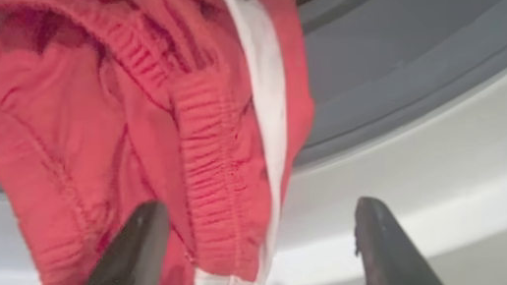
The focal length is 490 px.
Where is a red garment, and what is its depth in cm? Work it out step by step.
Pixel: (86, 72)
Endpoints: (9, 197), (249, 77)
Size in the image = √((249 − 9)² + (197 − 77)²) = 268 px
Actual size ≈ 9.0 cm
Distance = focal length × actual size / size in the image = 490 × 9.0 / 268 = 16.5 cm
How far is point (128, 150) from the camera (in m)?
0.17
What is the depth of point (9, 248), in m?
0.23
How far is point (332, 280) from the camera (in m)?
0.26
